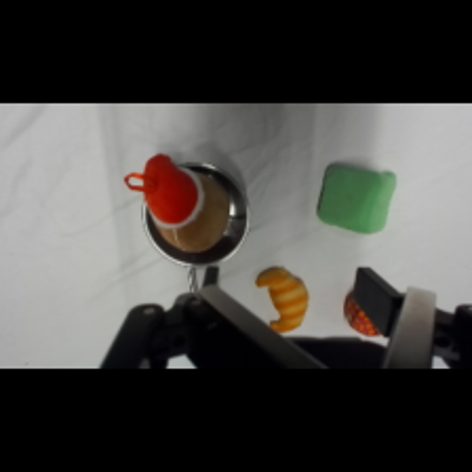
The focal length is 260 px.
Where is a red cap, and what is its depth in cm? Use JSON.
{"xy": [173, 194], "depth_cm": 25.0}
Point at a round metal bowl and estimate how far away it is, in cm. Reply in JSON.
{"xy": [237, 232], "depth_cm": 34.3}
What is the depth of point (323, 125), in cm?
33.5
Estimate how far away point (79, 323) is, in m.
0.402
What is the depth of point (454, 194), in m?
0.367
